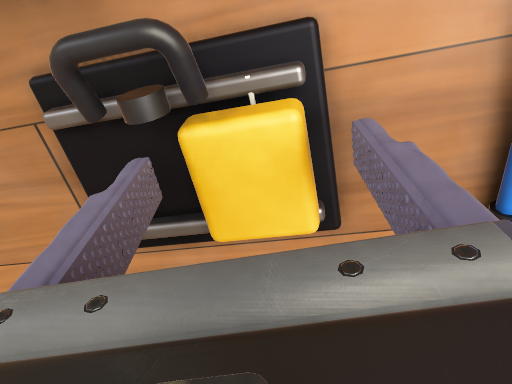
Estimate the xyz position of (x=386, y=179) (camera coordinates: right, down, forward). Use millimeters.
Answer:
(46, -4, 130)

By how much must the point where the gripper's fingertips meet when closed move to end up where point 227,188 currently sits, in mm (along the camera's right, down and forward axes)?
(-13, 14, 10)

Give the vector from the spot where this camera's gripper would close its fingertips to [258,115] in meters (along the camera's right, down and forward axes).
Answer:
(0.003, -0.021, -0.010)

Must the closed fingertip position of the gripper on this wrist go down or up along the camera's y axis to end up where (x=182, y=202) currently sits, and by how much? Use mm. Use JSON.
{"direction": "down", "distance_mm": 23}

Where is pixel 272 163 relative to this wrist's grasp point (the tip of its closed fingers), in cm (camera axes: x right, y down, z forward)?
(1.0, 0.1, -0.1)

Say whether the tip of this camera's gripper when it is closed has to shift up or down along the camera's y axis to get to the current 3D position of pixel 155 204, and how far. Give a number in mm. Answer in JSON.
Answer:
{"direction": "down", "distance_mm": 22}

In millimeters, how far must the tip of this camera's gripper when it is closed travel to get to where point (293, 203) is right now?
33

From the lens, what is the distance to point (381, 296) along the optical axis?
6.1 cm

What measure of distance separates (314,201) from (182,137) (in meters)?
0.077

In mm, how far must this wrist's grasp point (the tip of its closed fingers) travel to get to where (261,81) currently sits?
44

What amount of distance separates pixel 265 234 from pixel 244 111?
0.231 feet

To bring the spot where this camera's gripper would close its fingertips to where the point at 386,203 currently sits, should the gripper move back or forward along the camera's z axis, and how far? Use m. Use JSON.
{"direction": "back", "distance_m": 0.051}

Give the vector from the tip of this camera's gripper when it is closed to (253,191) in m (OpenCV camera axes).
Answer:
(0.001, 0.015, 0.009)

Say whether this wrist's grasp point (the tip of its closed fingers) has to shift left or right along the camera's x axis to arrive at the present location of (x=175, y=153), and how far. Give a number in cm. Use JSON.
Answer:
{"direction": "left", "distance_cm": 5.1}

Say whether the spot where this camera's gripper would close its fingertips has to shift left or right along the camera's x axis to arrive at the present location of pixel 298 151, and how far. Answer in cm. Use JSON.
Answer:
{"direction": "right", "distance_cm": 2.3}

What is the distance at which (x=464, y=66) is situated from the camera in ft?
0.653

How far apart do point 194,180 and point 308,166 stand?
61 mm

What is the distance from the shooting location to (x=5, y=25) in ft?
0.712

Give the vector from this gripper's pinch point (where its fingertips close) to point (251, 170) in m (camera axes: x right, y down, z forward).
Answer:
(0.000, 0.005, 0.002)

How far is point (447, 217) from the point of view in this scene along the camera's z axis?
9.3 cm
